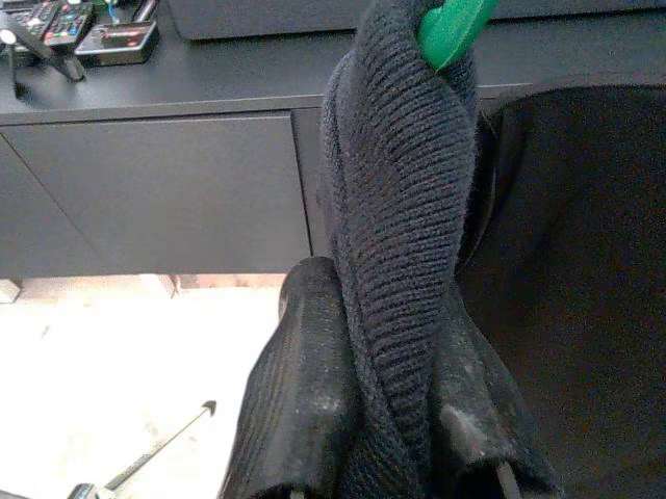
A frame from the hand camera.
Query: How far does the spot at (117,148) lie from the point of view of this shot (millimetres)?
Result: 542 millimetres
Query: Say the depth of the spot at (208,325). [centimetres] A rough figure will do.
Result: 94 centimetres
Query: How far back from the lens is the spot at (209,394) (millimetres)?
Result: 843 millimetres
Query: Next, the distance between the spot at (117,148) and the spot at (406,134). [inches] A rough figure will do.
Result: 23 inches
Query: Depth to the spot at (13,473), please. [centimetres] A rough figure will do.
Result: 77 centimetres
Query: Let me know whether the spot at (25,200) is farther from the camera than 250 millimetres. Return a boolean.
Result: true
